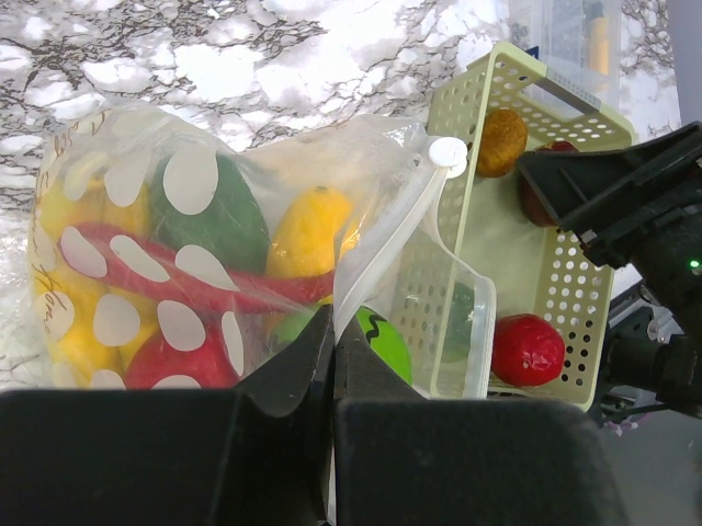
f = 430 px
**Of the two, the spot at pixel (493,374) and the spot at pixel (66,70), which one is farther back?**
spot at pixel (493,374)

**Estimate depth: the spot at pixel (271,395). Answer in metres. Leave out the unit.**
0.075

**Guess how far the spot at pixel (578,147) is from the lens. Answer in metres. Leave out the unit.**
0.476

**Which object has the greater depth, the spot at pixel (668,345) or the spot at pixel (165,70)?**
spot at pixel (668,345)

**Along the viewing direction, how far away is the spot at pixel (290,357) (metres)? Leave out the unit.**
0.097

